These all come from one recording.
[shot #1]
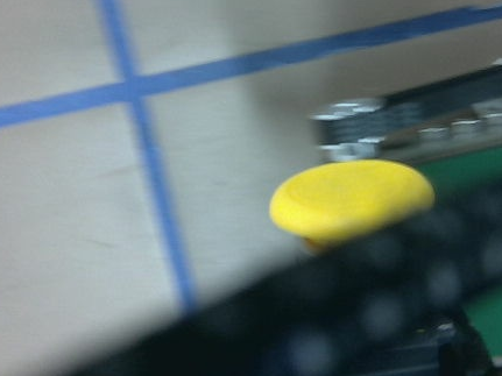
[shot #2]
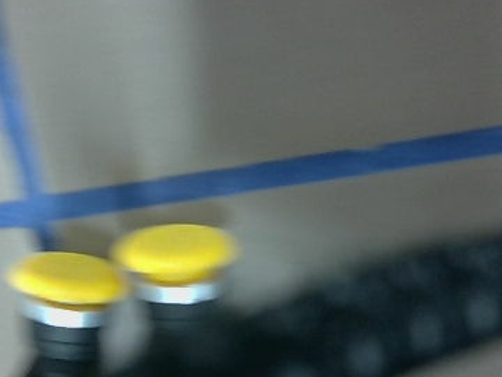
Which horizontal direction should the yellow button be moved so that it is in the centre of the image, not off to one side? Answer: Right
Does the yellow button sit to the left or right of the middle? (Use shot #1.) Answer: Right
